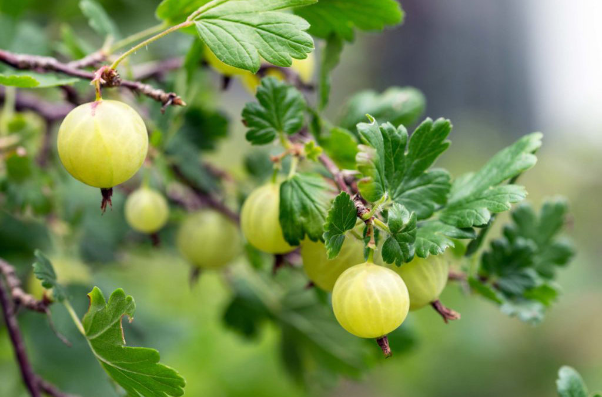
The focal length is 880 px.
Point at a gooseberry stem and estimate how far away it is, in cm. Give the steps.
Position in the image: (149, 42)
Endpoints: (110, 65), (191, 20)
Apparent span = √((191 − 110)² + (65 − 20)²) = 93 px
Actual span ≈ 2.0 cm
Distance = focal length × actual span / apparent span = 880 × 2.0 / 93 = 18.9 cm
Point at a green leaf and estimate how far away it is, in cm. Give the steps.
Position in the image: (487, 185)
Endpoints: (447, 223), (541, 136)
Apparent span = √((541 − 447)² + (223 − 136)²) = 128 px
Actual span ≈ 3.0 cm
Distance = focal length × actual span / apparent span = 880 × 3.0 / 128 = 20.6 cm
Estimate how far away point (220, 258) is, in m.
0.275
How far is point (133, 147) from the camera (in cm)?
18.2
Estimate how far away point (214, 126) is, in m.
0.280
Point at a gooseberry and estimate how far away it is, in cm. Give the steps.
Position in the image: (102, 143)
Endpoints: (59, 154), (146, 132)
Apparent span = √((146 − 59)² + (154 − 132)²) = 90 px
Actual span ≈ 1.8 cm
Distance = focal length × actual span / apparent span = 880 × 1.8 / 90 = 17.6 cm
